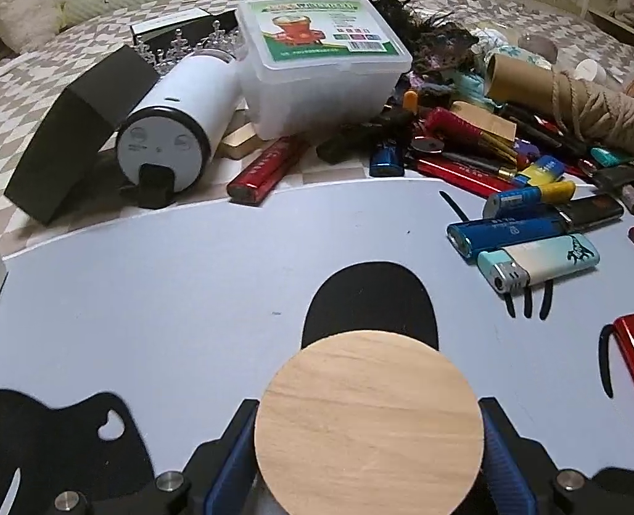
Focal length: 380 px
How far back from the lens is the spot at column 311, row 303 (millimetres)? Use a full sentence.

In camera coordinates, the spot at column 311, row 303 has a depth of 165 mm.

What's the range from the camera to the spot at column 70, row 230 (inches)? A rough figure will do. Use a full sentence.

From the viewpoint of this photo, the spot at column 70, row 230 is 8 in away.

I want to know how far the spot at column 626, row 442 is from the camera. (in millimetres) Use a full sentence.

Measured from the camera, the spot at column 626, row 442 is 107 mm away.

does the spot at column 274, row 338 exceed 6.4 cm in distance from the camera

Yep.

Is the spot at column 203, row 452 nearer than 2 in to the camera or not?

Nope.

